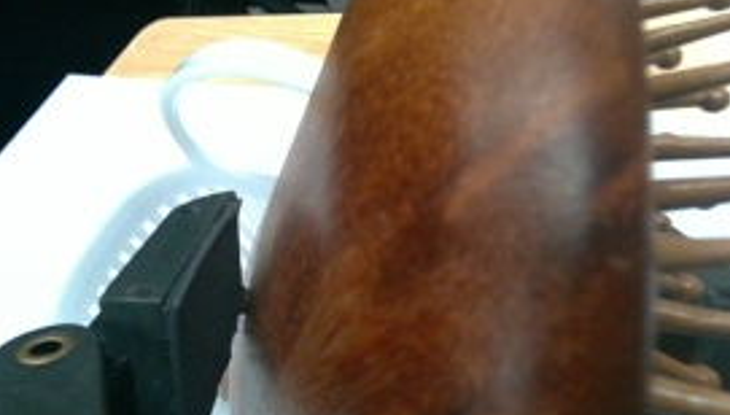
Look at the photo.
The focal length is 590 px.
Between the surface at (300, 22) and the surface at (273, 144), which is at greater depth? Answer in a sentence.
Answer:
Between the surface at (273, 144) and the surface at (300, 22), the one that lies farther from the camera is the surface at (300, 22).
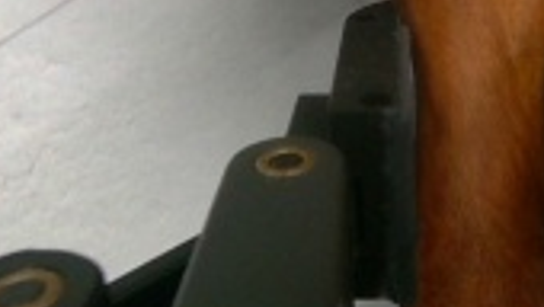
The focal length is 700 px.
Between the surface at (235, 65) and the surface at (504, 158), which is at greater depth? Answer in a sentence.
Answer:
Between the surface at (504, 158) and the surface at (235, 65), the one that lies farther from the camera is the surface at (235, 65).
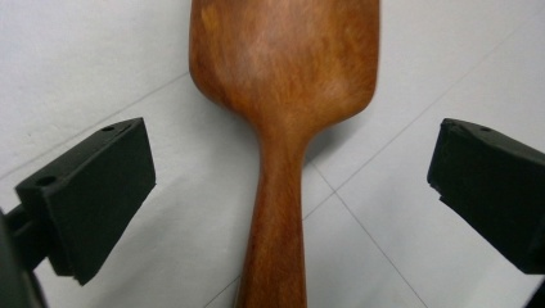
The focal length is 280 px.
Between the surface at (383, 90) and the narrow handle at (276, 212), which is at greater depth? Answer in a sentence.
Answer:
Between the narrow handle at (276, 212) and the surface at (383, 90), the one that lies farther from the camera is the surface at (383, 90).
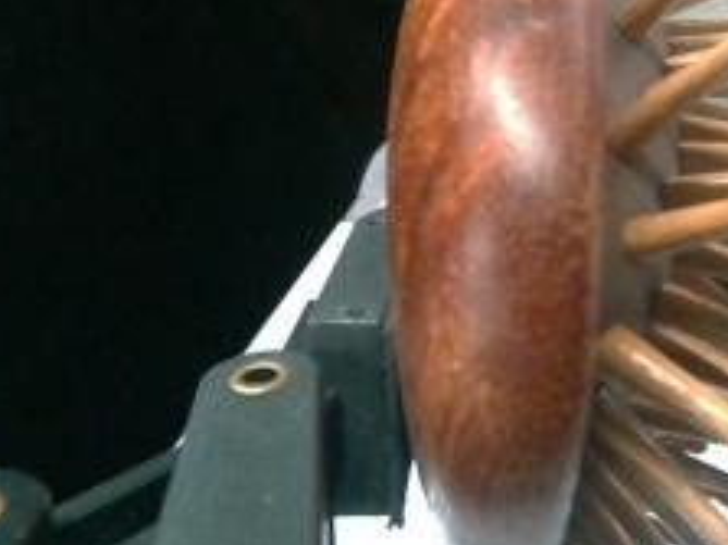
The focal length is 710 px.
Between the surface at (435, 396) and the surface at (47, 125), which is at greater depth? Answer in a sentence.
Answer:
Between the surface at (47, 125) and the surface at (435, 396), the one that lies farther from the camera is the surface at (47, 125).
